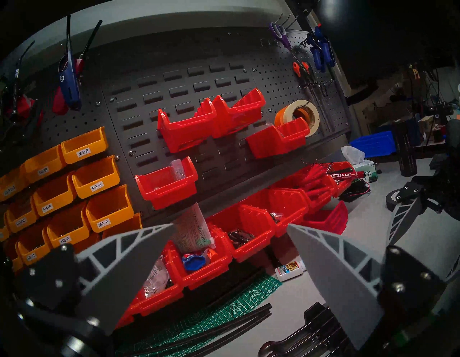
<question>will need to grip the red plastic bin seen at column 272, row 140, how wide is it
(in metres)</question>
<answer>0.070 meters.</answer>
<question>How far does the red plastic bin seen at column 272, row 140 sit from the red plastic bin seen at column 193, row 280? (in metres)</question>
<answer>0.354 meters.</answer>
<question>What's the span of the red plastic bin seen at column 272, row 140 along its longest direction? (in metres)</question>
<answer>0.173 meters.</answer>
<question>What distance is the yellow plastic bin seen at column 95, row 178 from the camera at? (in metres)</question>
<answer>0.376 meters.</answer>
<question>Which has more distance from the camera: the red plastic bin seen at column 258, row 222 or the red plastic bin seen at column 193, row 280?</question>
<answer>The red plastic bin seen at column 258, row 222.</answer>
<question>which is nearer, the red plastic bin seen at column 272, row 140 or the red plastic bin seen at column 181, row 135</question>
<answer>The red plastic bin seen at column 181, row 135.</answer>
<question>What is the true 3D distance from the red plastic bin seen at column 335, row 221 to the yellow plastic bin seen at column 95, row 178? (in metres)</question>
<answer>0.585 meters.</answer>
